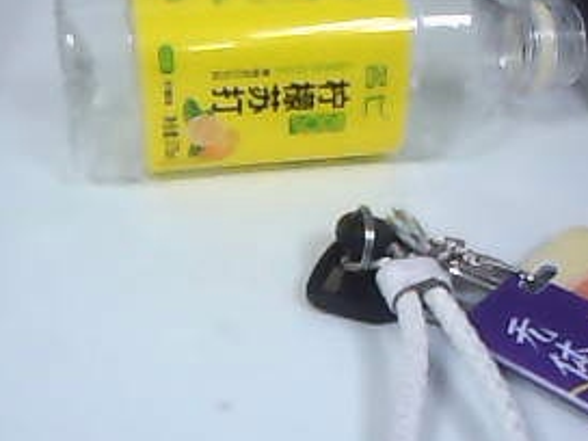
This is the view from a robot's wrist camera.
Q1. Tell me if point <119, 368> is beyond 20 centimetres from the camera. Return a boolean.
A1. true

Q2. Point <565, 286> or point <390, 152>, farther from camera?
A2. point <390, 152>

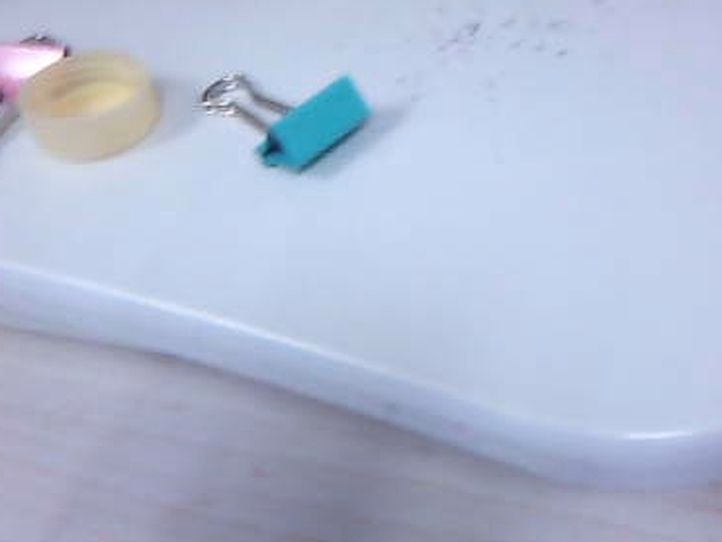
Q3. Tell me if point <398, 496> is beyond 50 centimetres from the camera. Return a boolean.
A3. false

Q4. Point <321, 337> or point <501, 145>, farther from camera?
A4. point <501, 145>

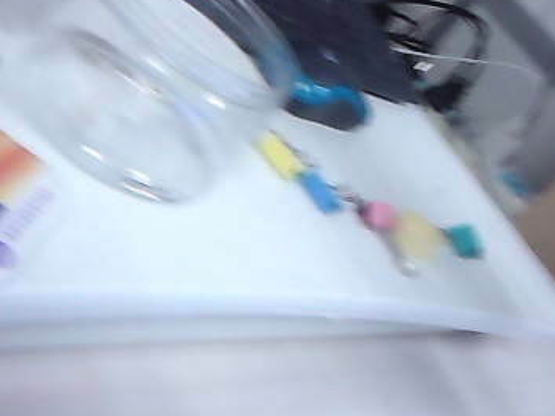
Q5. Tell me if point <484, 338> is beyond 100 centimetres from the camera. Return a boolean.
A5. false

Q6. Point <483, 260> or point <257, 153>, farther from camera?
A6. point <483, 260>

